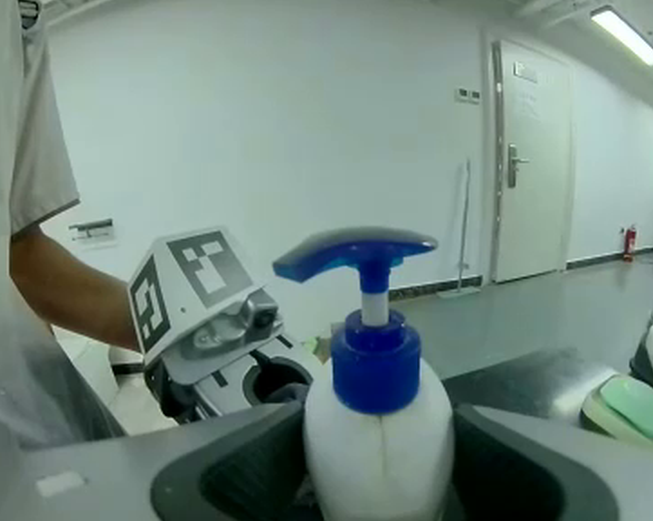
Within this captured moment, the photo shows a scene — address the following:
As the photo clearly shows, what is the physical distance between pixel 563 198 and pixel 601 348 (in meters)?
1.384

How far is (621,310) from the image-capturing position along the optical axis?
1.312m

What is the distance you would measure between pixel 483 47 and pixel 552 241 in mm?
1707

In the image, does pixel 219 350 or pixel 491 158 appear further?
pixel 491 158

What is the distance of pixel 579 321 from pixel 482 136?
58.84 inches

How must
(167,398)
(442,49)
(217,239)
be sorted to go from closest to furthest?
(167,398) < (217,239) < (442,49)

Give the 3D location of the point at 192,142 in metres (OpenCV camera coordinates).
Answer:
(-0.804, -0.690, 1.535)

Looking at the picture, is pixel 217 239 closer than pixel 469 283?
Yes

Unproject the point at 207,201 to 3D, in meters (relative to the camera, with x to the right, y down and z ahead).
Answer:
(-0.718, -0.349, 1.621)

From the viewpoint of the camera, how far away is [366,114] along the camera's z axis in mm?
1584

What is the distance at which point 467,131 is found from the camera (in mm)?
1646

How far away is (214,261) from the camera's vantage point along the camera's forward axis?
0.650 ft

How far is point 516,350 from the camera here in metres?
1.269

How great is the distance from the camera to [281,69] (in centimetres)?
148.2

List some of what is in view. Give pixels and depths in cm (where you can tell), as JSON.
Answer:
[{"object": "blue pump", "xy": [359, 257]}, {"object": "white soap dispenser", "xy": [378, 476], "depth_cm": 6.5}]

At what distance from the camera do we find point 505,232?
71.87 inches

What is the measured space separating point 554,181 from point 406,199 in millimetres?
1392

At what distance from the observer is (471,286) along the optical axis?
6.314ft
